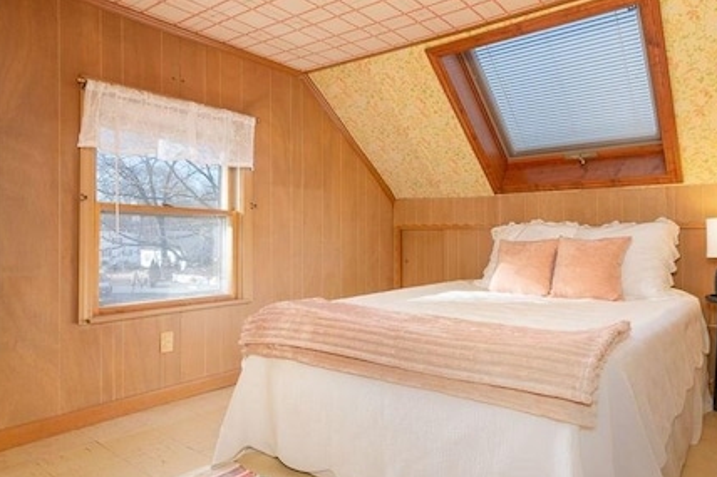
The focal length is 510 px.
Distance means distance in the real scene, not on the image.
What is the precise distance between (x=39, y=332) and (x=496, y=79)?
2851mm

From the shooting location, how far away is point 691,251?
2938 millimetres

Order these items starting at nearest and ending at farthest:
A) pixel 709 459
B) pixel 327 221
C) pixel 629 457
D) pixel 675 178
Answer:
1. pixel 629 457
2. pixel 709 459
3. pixel 675 178
4. pixel 327 221

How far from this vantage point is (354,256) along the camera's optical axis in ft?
13.3

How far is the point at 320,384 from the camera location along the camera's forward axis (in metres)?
1.95

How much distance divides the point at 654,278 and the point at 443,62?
5.63ft

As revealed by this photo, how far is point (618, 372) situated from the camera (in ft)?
4.51

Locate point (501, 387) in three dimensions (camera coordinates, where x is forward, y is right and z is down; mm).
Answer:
(1434, 408, 421)

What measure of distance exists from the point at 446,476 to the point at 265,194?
2.30 meters

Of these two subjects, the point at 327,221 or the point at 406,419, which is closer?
the point at 406,419

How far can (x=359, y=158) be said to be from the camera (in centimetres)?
410

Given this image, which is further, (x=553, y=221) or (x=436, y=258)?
(x=436, y=258)

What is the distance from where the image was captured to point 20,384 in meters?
2.46

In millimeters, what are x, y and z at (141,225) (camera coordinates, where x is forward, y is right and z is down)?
(2905, -1177, -75)

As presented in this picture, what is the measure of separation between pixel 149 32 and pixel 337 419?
229 cm

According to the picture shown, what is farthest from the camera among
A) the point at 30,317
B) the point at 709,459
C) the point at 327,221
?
the point at 327,221

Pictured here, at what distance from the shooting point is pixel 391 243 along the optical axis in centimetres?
440

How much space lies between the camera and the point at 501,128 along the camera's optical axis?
3512 mm

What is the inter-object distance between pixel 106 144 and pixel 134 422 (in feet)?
4.63

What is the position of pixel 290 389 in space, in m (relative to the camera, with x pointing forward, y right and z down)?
(2.06, -0.26, 0.59)

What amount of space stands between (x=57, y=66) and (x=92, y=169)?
50 cm

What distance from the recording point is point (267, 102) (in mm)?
3439

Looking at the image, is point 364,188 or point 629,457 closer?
point 629,457
